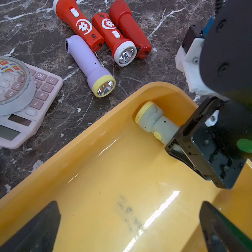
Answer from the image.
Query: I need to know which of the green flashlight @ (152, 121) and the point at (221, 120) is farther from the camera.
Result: the green flashlight @ (152, 121)
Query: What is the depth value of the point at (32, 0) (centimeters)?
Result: approx. 34.1cm
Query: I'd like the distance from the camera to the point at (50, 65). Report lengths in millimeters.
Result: approx. 299mm
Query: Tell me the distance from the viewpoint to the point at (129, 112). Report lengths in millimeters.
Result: approx. 245mm
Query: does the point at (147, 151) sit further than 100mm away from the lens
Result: yes
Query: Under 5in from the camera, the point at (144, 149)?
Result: no
